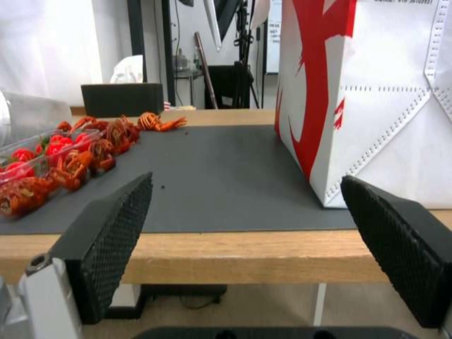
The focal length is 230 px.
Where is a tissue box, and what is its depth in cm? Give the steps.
Location: (107, 100)
Endpoints: (84, 101), (163, 99)
Size in pixels = √((163 - 84)² + (101 - 99)²) = 79 px
True size ≈ 24.6 cm
Distance = focal length · true size / size in pixels = 230 · 24.6 / 79 = 71.6 cm
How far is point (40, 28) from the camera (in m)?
0.774
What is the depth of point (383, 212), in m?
0.089
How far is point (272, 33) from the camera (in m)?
2.456
